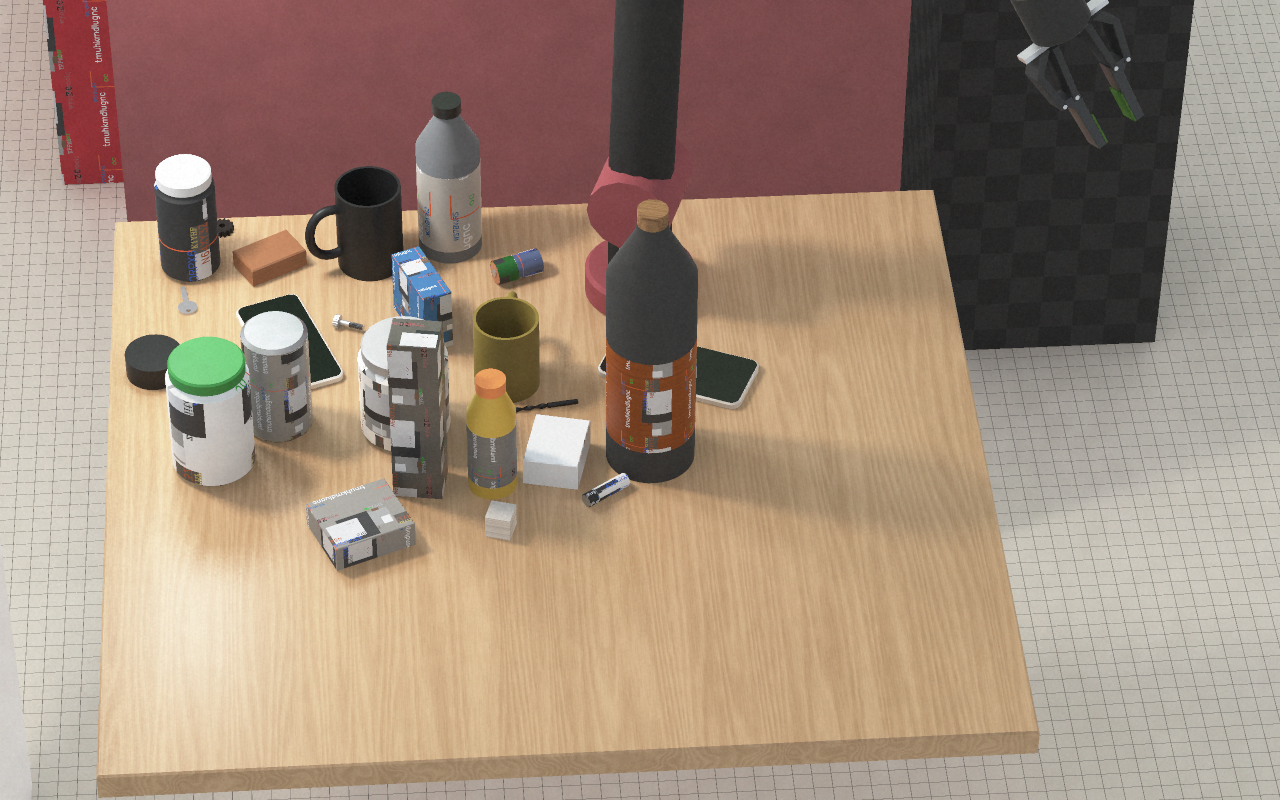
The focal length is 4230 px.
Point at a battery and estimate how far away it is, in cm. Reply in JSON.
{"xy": [606, 490], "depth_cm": 413.0}
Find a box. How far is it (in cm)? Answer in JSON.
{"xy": [360, 524], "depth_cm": 406.7}
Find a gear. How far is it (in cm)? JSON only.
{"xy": [225, 227], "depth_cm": 443.6}
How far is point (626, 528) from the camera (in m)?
4.11
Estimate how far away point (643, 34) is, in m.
4.11
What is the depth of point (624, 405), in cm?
409.9
